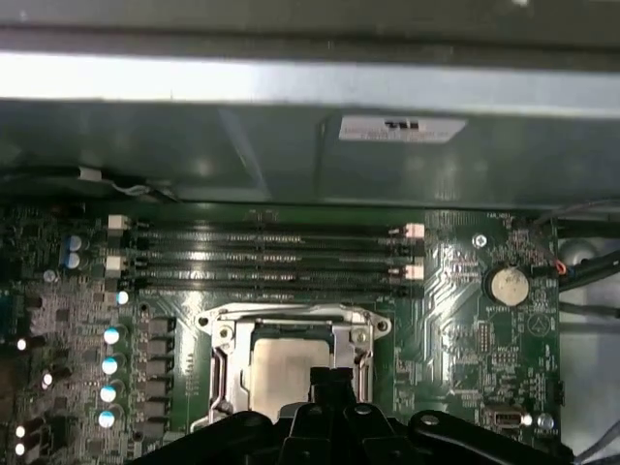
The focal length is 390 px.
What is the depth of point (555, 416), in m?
0.201
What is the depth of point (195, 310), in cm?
20.1
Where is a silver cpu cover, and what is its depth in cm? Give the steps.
Position in the image: (267, 346)
Edges: (211, 363), (372, 361)
Span in the image = √((372 − 211)² + (363 − 361)²) = 161 px
True span ≈ 8.2 cm
Distance = focal length × true span ÷ span in the image = 390 × 8.2 ÷ 161 = 19.9 cm
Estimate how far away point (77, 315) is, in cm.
20.1
